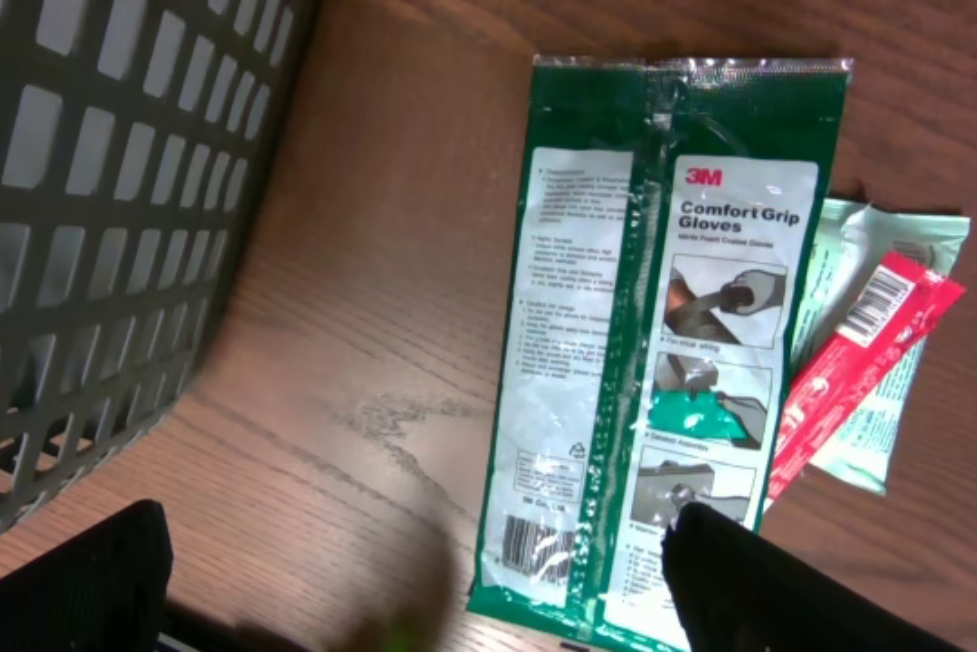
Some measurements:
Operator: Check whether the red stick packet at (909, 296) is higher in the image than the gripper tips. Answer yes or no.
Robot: yes
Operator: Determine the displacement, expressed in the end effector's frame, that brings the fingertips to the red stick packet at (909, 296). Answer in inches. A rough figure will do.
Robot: right by 8 inches, then down by 1 inch, then forward by 6 inches
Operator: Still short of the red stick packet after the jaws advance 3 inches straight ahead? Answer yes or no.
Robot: yes
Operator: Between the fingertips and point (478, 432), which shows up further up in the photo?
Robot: point (478, 432)
